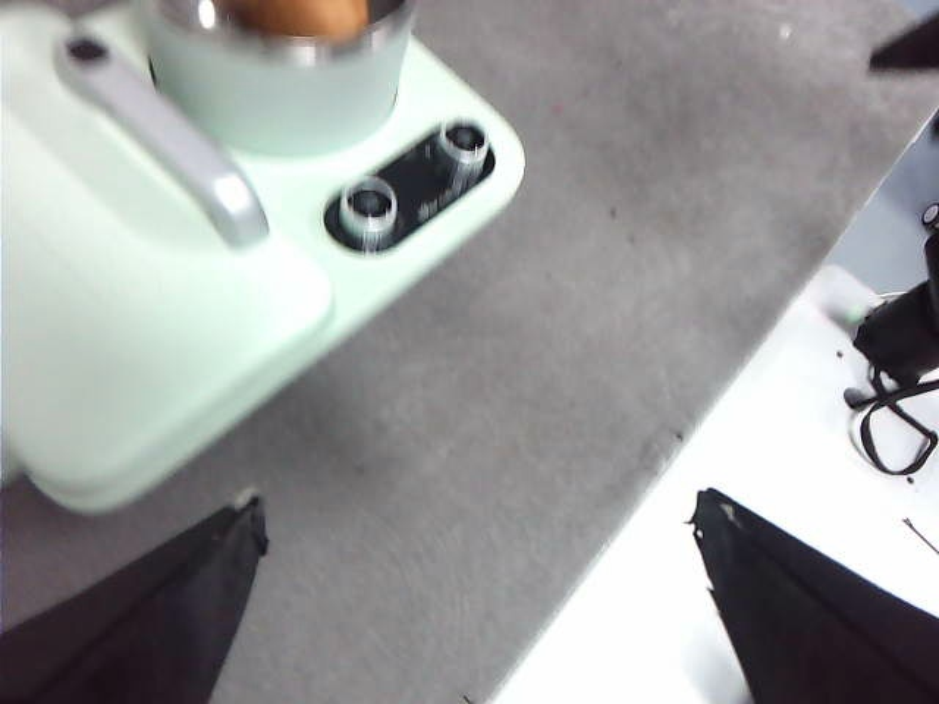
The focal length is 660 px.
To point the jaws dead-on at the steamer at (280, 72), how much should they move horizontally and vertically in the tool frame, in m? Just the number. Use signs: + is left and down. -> (0.103, -0.085)
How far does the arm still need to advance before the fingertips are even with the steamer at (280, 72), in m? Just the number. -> 0.265
